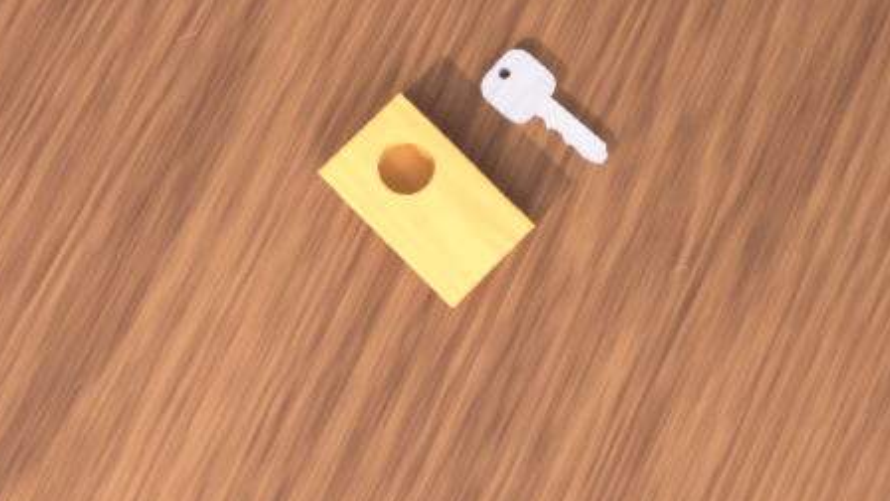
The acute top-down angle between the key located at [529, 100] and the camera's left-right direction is 42°.
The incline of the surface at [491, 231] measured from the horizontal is 0°.
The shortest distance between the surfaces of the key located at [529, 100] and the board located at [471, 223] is 19 millimeters.
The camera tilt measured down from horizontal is 85°.
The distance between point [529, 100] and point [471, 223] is 46 millimeters.
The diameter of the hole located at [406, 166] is 18 millimeters.
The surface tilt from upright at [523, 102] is 90°.
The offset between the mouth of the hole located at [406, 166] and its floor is 8 millimeters.
